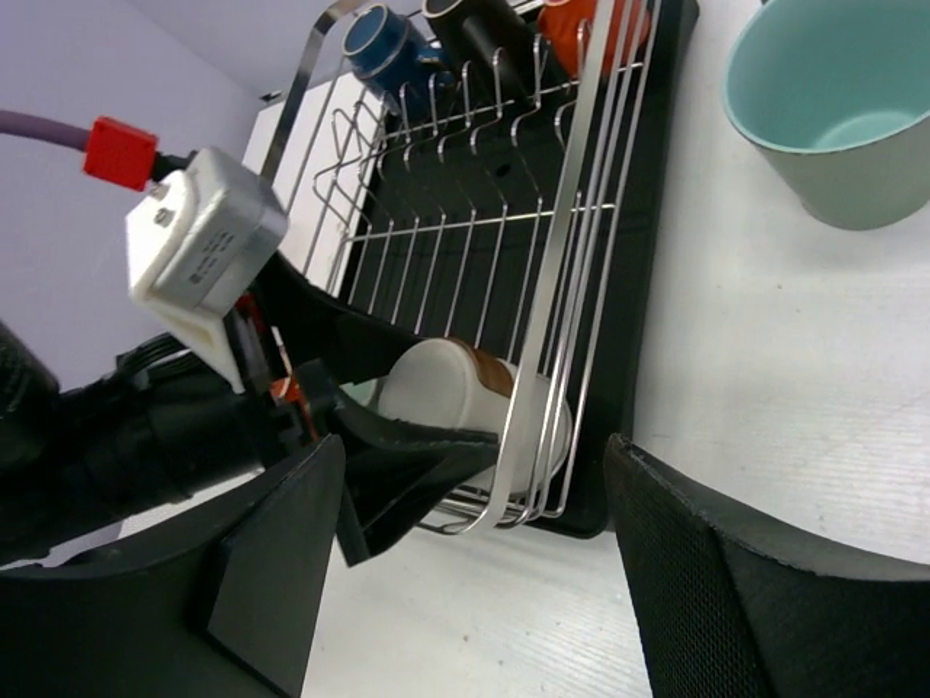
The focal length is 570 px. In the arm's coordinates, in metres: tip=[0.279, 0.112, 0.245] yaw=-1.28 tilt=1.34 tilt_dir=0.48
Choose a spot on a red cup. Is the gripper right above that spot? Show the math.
Red cup: pixel (563, 25)
Spot straight below the gripper: (725, 517)
Error right in the image ≈ -0.026 m
Error up in the image ≈ 0.304 m
Image right, in the arm's axes = (cos(yaw), sin(yaw)) = (cos(-1.28), sin(-1.28)) = (0.287, -0.958)
Image up, in the arm's axes = (-sin(yaw), cos(yaw)) = (0.958, 0.287)
Move = error right × image right + error up × image up = -0.026 × (0.287, -0.958) + 0.304 × (0.958, 0.287) = (0.284, 0.112) m
Target = tip + move = (0.279, 0.112) + (0.284, 0.112) = (0.563, 0.224) m
Length of the move = √(0.284² + 0.112²) = 0.305 m
Lined up (within 0.02 m)? 0.305 ≥ 0.02, so no
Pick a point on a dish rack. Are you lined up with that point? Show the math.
Dish rack: pixel (491, 224)
Spot straight below the gripper: (725, 517)
Error right in the image ≈ -0.139 m
Error up in the image ≈ 0.239 m
Image right, in the arm's axes = (cos(yaw), sin(yaw)) = (cos(-1.28), sin(-1.28)) = (0.287, -0.958)
Image up, in the arm's axes = (-sin(yaw), cos(yaw)) = (0.958, 0.287)
Move = error right × image right + error up × image up = -0.139 × (0.287, -0.958) + 0.239 × (0.958, 0.287) = (0.189, 0.202) m
Target = tip + move = (0.279, 0.112) + (0.189, 0.202) = (0.468, 0.314) m
Length of the move = √(0.189² + 0.202²) = 0.277 m
Lined up (within 0.02 m)? 0.277 ≥ 0.02, so no
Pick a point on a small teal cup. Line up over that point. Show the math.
Small teal cup: pixel (395, 64)
Spot straight below the gripper: (725, 517)
Error right in the image ≈ -0.166 m
Error up in the image ≈ 0.352 m
Image right, in the arm's axes = (cos(yaw), sin(yaw)) = (cos(-1.28), sin(-1.28)) = (0.287, -0.958)
Image up, in the arm's axes = (-sin(yaw), cos(yaw)) = (0.958, 0.287)
Move = error right × image right + error up × image up = -0.166 × (0.287, -0.958) + 0.352 × (0.958, 0.287) = (0.290, 0.260) m
Target = tip + move = (0.279, 0.112) + (0.290, 0.260) = (0.569, 0.372) m
Length of the move = √(0.290² + 0.260²) = 0.389 m
Lined up already (within 0.02 m)? 0.389 ≥ 0.02, so no
